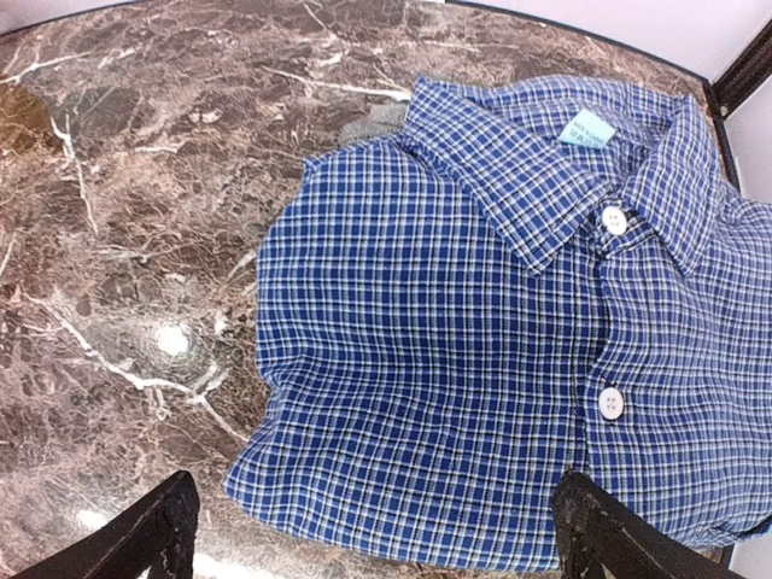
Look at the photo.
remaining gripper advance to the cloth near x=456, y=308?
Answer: roughly 3.0 inches
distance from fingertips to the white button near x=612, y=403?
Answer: roughly 4.1 inches
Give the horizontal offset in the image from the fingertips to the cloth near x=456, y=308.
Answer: right by 1.2 inches
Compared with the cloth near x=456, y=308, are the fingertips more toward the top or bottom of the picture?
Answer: bottom
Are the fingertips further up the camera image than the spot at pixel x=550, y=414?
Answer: no
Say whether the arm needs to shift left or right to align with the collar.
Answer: right
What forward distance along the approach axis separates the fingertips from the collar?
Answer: roughly 3.5 inches
